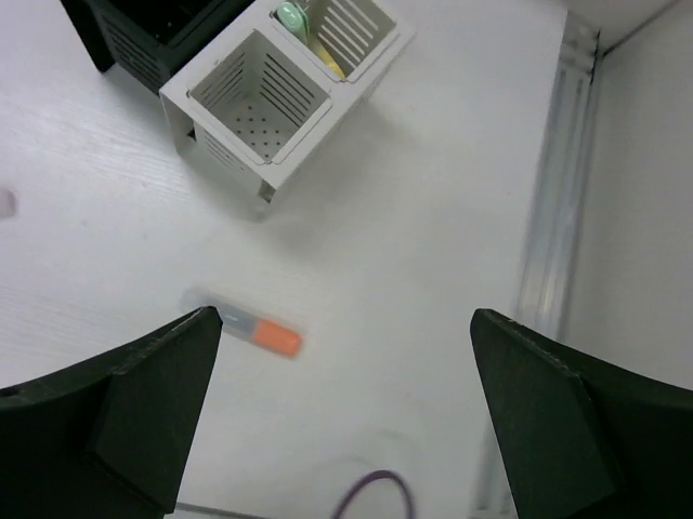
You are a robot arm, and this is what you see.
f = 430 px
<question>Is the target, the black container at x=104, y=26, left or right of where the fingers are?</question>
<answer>Left.</answer>
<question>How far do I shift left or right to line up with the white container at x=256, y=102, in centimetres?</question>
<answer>8.4 cm left.</answer>
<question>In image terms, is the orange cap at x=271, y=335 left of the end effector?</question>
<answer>Yep.</answer>
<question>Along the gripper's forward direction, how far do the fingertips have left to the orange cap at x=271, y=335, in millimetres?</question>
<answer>123 mm.</answer>
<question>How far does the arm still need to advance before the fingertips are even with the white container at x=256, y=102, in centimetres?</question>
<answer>29.2 cm.</answer>
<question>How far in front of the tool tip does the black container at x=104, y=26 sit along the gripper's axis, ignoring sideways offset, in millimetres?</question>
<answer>243 mm.</answer>
